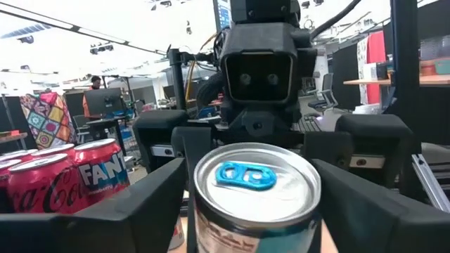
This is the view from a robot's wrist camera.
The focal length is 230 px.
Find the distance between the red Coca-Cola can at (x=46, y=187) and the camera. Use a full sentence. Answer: The camera sees the red Coca-Cola can at (x=46, y=187) at a depth of 10 inches.
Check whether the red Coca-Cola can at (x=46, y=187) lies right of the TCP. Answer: no
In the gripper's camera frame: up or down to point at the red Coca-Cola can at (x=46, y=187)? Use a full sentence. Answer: For the fingers to point right at the red Coca-Cola can at (x=46, y=187), the wrist-cam view says move down.
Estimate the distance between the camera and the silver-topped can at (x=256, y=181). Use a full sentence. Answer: The silver-topped can at (x=256, y=181) sits 4 inches from the camera.
